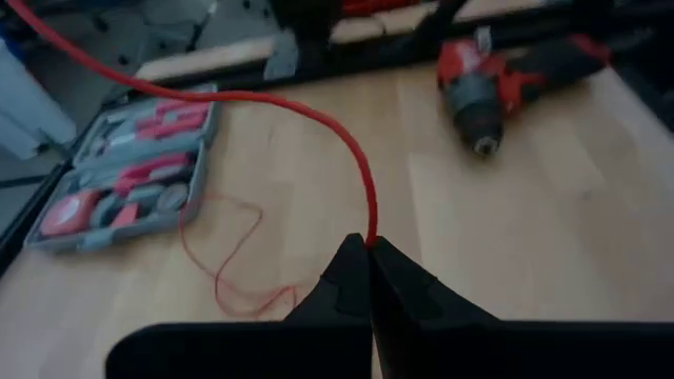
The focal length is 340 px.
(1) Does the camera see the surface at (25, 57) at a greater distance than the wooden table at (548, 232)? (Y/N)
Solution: Y.
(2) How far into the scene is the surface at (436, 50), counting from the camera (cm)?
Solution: 47.3 centimetres.
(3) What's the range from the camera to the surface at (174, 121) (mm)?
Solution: 487 millimetres.
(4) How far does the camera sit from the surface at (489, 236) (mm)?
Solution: 295 millimetres.
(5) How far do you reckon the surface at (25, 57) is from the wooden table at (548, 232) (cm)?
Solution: 462.5 centimetres.
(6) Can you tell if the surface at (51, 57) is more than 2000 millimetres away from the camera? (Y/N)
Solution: Y.
